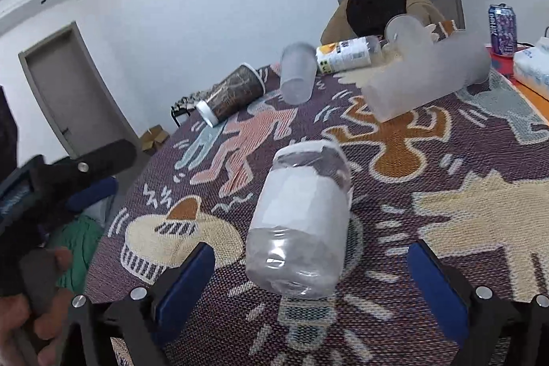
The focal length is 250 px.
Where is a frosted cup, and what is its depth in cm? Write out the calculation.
Position in the image: (300, 56)
Opposite edges: (280, 73), (316, 74)
Size in pixels = sqrt((316 - 280)**2 + (74 - 73)**2) = 36 px
Real size ~ 6.7 cm
Distance = focal length * real size / size in pixels = 250 * 6.7 / 36 = 46.5 cm
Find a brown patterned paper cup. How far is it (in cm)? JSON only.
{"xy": [242, 86], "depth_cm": 46.7}
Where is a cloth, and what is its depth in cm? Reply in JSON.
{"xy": [468, 173], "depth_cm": 19.3}
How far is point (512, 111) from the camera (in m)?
0.23
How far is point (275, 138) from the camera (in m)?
0.35
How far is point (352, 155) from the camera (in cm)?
26.6
